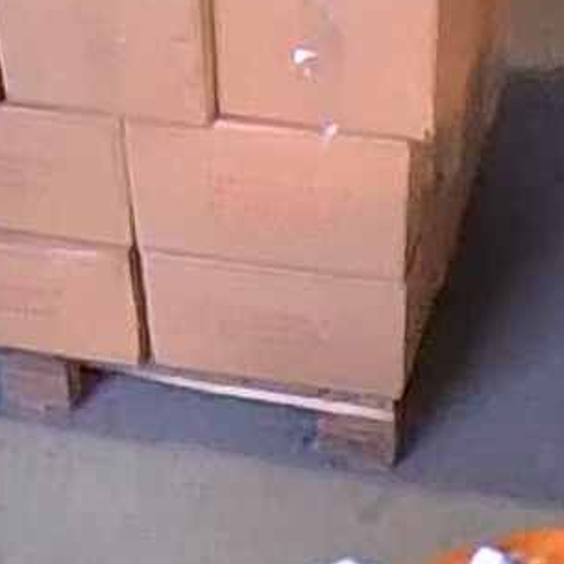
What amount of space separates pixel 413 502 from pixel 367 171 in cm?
48.3

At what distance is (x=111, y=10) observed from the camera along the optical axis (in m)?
1.499

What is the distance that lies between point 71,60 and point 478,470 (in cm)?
80.5

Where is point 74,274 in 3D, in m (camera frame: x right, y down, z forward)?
(-0.303, -0.011, 1.806)

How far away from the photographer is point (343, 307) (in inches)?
68.91

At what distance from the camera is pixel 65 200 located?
1736 mm

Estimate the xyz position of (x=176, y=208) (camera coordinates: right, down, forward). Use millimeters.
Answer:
(-142, -100, 1672)

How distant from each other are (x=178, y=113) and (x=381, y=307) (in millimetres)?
401

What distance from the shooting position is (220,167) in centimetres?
161.3

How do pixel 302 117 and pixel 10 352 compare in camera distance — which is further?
pixel 10 352

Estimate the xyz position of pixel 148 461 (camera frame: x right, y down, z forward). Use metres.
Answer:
(-0.193, 0.260, 1.785)

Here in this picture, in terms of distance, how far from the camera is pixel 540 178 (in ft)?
6.724

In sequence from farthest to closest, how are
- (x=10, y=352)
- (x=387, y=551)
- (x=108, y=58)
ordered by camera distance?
1. (x=10, y=352)
2. (x=387, y=551)
3. (x=108, y=58)

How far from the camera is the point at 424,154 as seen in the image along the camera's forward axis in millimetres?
1520

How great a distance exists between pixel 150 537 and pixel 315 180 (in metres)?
0.544

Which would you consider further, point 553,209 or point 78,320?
point 553,209

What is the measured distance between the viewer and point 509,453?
1.775 m

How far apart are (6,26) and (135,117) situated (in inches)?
7.78

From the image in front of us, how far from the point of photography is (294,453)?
6.433 ft

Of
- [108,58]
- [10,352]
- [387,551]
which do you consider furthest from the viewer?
[10,352]

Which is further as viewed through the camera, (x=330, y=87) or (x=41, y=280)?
(x=41, y=280)

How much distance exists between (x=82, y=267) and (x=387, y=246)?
17.58 inches

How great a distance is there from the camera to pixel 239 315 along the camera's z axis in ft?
5.771
